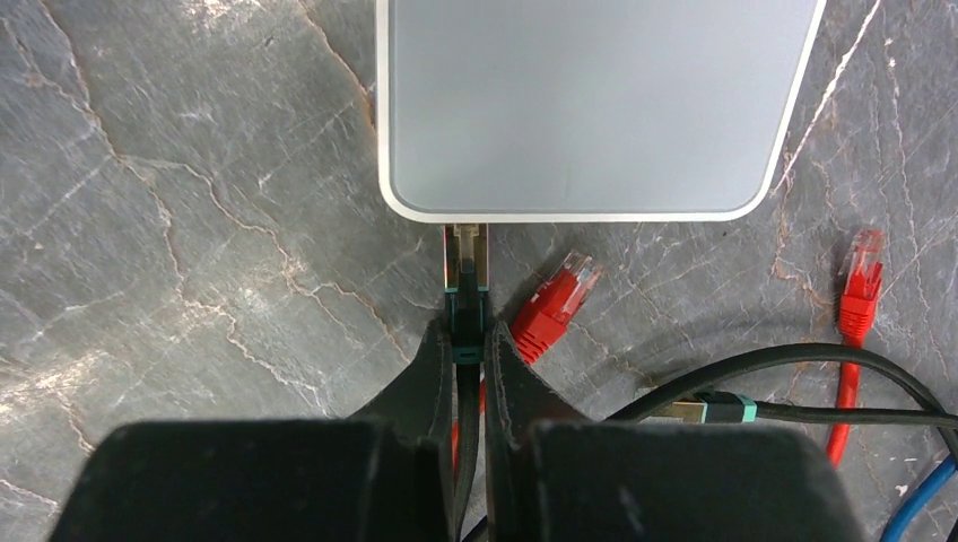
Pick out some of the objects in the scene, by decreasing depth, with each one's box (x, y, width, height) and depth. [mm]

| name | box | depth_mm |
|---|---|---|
| red ethernet cable | [826, 229, 57, 237] | 172 |
| red ethernet cable | [452, 251, 150, 214] | 151 |
| silver electronic device | [376, 0, 449, 224] | 112 |

